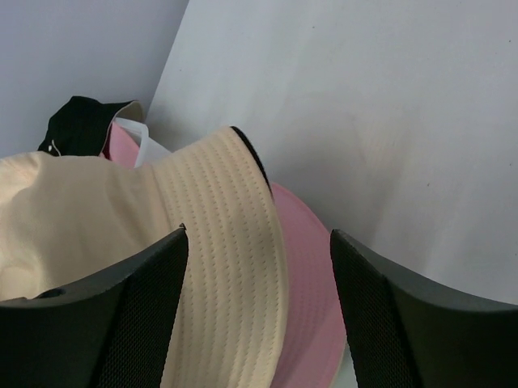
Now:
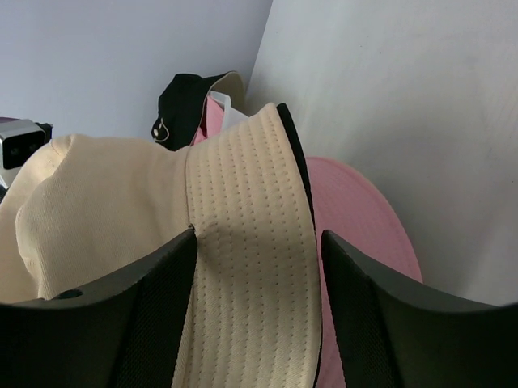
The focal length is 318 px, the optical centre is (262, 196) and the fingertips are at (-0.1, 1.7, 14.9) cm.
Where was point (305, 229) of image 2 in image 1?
[273, 224]
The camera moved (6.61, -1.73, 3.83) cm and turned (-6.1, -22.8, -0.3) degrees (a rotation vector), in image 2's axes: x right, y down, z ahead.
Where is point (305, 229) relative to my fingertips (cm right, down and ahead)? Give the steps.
Match in image 1: (273, 224)
Lens distortion: small
Without the rotation = (273, 224) rotated by (6.1, 22.8, 0.3) degrees = (409, 191)
Shift in x = 409 - 305 = 104 px
Pixels from centre = 409 - 262 = 147 px
Depth = (focal length * move right - pixels from centre * move ahead) / shift = (318 * 6.61 - 147 * 3.83) / 104 = (2101.98 - 563.01) / 104 = 1538.97 / 104 = 14.8 cm
Right of the camera = (x - centre x) * depth / focal length = (305 - 262) * 14.8 / 318 = 2.0 cm
Down from the camera = (y - centre y) * depth / focal length = (229 - 196) * 14.8 / 318 = 1.5 cm
Offset = (right, down, depth) - fingertips = (2.0, 1.5, 14.8) - (-0.1, 1.7, 14.9) = (2.1, -0.2, -0.1) cm
Between the fingers? maybe
